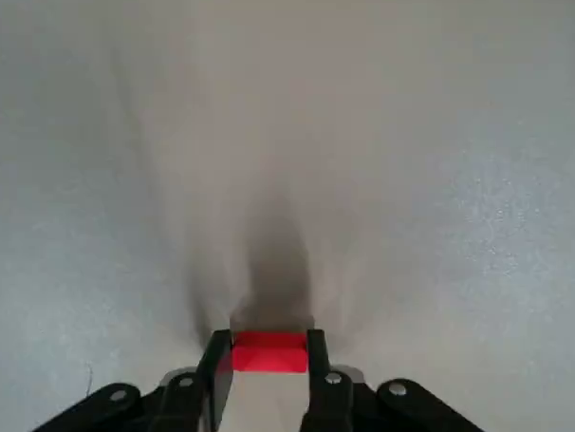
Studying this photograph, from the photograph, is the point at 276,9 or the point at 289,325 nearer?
the point at 276,9

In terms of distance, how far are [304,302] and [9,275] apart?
5.09 inches

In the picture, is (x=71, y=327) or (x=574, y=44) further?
(x=71, y=327)

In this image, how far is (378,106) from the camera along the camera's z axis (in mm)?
140

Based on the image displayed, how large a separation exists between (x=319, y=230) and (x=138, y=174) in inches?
3.03

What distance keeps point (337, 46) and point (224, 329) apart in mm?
117

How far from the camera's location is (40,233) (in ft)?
0.51

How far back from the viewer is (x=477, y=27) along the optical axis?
0.13 meters

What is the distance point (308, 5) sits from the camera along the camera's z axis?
0.13 m

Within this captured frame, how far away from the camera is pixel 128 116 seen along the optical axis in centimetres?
14.5

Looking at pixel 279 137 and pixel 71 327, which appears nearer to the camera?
pixel 279 137

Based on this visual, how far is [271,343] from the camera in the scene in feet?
0.50

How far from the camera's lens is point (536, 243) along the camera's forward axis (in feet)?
0.48

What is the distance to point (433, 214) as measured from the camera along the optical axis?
0.15 meters

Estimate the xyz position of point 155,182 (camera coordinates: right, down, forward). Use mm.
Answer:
(-54, -13, 150)

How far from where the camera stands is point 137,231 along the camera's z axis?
15.4cm

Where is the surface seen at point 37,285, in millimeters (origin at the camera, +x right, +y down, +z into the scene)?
(-110, 31, 161)

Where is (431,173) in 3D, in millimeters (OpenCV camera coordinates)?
(57, -17, 144)

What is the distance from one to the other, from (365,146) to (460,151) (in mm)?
37

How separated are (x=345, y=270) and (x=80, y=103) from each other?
0.13 m

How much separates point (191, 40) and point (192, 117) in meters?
0.03
